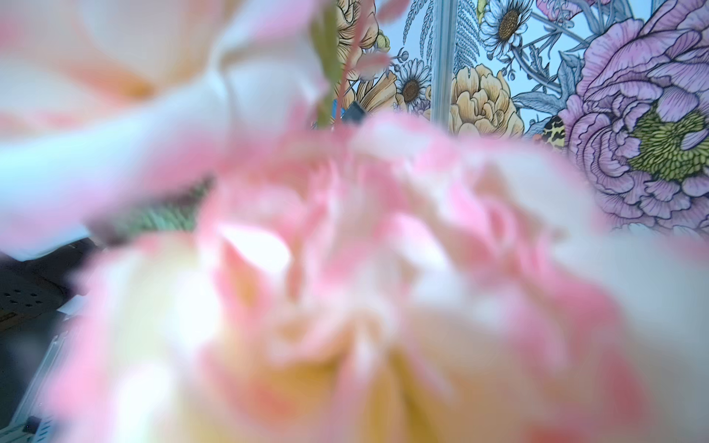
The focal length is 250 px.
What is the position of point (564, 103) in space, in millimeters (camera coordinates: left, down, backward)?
(-398, -220, -456)

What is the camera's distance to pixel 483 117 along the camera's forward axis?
2.071 feet

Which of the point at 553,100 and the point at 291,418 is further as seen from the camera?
the point at 553,100

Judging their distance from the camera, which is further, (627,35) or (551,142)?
(551,142)

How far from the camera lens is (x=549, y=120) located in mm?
490

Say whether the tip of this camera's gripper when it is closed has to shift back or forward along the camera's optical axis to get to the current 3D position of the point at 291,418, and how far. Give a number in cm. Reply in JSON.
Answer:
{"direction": "back", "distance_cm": 3.0}

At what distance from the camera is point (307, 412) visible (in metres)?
0.073

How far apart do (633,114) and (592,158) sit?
0.082 meters

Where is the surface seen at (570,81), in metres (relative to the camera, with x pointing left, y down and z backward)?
(-0.392, -0.247, -0.436)

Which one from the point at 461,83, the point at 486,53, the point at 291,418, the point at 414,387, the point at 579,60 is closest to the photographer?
the point at 291,418

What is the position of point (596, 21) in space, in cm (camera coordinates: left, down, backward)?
(-37.8, -29.9, -37.8)

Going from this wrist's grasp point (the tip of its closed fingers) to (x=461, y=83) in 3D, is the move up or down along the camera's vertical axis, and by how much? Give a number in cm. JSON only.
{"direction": "up", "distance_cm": 41.5}

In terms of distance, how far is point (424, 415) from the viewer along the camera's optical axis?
0.451 ft

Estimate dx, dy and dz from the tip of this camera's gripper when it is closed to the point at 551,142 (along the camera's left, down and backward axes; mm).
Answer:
(-411, -220, -406)

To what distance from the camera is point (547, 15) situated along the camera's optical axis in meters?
0.431

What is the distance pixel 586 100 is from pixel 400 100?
1.314 ft

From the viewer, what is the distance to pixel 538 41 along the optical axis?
0.457 m

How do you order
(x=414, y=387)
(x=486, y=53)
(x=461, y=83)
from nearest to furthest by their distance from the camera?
1. (x=414, y=387)
2. (x=486, y=53)
3. (x=461, y=83)

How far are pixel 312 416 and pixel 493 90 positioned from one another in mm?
696

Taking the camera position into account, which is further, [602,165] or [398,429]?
[602,165]

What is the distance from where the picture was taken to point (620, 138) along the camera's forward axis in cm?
40.2

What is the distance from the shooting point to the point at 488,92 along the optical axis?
0.592 metres

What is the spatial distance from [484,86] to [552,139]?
19.9cm

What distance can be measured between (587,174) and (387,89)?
0.475 m

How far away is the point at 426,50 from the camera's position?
63.9cm

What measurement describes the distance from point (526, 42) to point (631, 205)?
0.333 meters

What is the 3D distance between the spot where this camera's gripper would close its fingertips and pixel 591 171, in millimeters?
596
